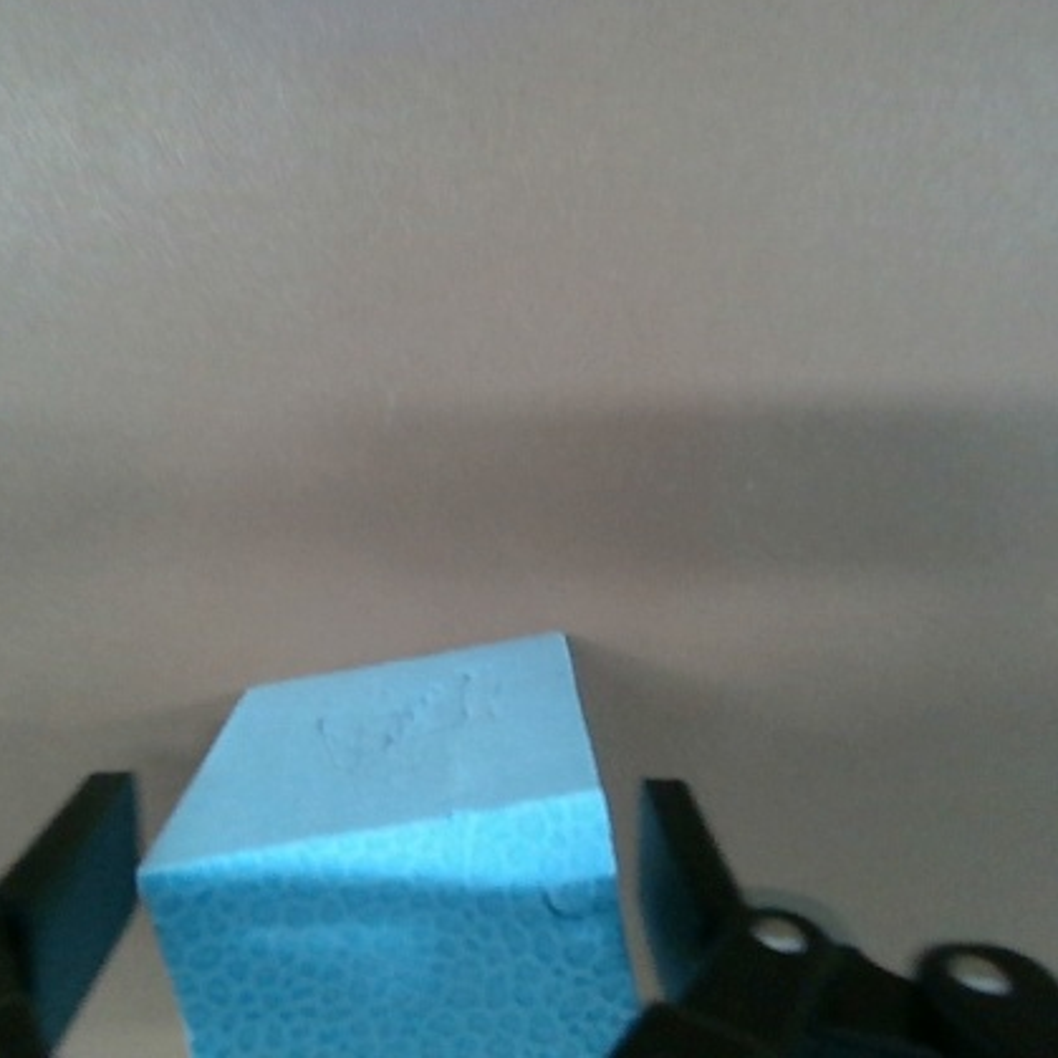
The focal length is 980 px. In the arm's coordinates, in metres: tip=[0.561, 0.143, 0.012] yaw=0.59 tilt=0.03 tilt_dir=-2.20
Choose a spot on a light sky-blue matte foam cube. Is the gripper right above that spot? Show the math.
Light sky-blue matte foam cube: pixel (380, 879)
Going straight down, the gripper lands at: (396, 811)
Offset right in the picture: about 0.002 m
Offset up in the picture: about 0.012 m (measured parallel to the ground, though from here the point appears below the landing spot)
Picture right, in the arm's axes = (cos(yaw), sin(yaw)) = (cos(0.59), sin(0.59)) = (0.831, 0.556)
Picture up, in the arm's axes = (-sin(yaw), cos(yaw)) = (-0.556, 0.831)
Move = offset right * picture right + offset up * picture up = 0.002 * (0.831, 0.556) + 0.012 * (-0.556, 0.831) = (-0.005, 0.011) m
Target = tip + move = (0.561, 0.143) + (-0.005, 0.011) = (0.556, 0.154) m
Length of the move = sqrt((-0.005)^2 + 0.011^2) = 0.012 m
Lined up (within 0.02 m)? 0.012 < 0.02, so yes
